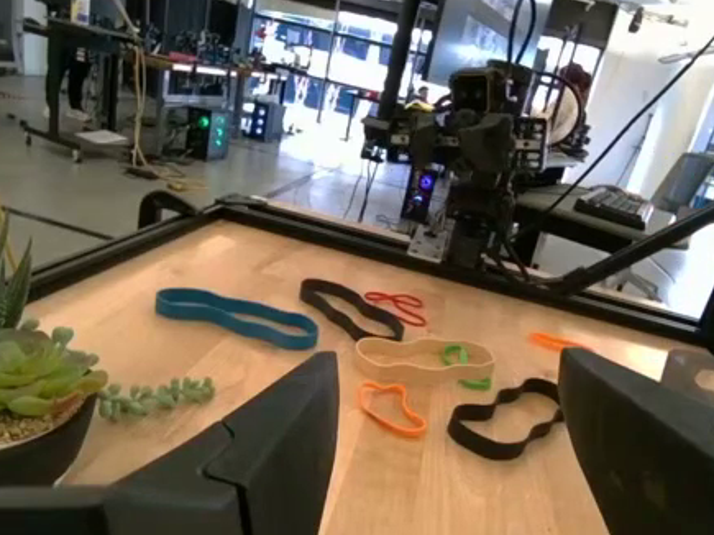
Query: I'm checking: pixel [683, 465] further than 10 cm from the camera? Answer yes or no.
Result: no
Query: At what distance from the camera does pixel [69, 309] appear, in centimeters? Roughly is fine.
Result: ~47 cm
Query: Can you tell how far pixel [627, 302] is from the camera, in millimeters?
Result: ~776 mm
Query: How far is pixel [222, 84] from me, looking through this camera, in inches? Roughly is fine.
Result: ~198 in
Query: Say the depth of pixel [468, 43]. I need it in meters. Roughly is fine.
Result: ~1.29 m
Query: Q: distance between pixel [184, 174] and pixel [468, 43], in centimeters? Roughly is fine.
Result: ~342 cm
